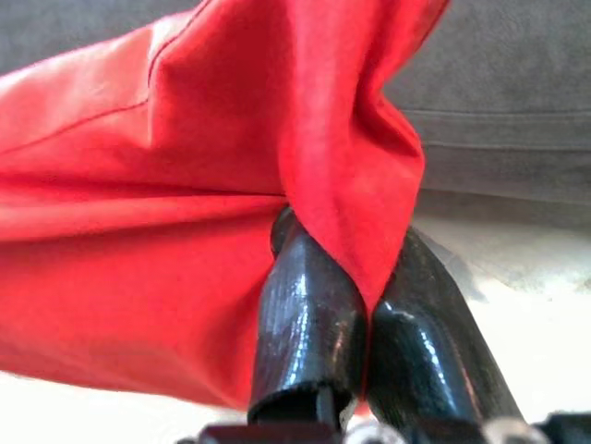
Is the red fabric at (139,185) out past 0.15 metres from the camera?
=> No.
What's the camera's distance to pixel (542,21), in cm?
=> The camera is 32.8 centimetres from pixel (542,21).
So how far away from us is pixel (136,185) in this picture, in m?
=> Pixel (136,185) sits about 0.096 metres away.
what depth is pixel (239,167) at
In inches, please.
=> I'd estimate 3.4 inches.
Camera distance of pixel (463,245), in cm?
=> I'd say 68.6 centimetres.
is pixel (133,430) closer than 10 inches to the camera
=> No.
